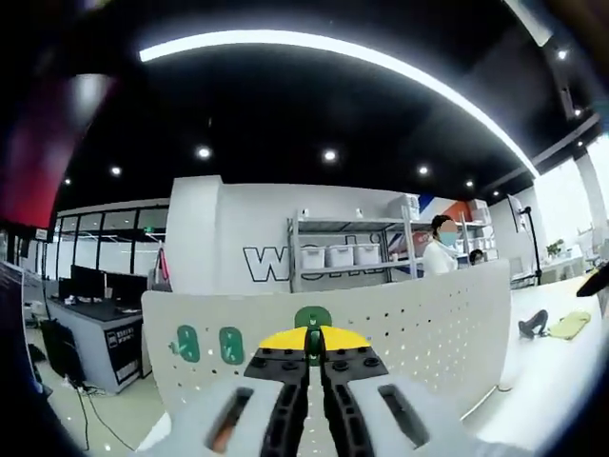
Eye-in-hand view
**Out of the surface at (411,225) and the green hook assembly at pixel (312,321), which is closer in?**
The green hook assembly at pixel (312,321).

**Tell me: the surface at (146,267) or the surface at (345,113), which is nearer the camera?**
The surface at (345,113).

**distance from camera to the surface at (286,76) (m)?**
About 1.66 m.

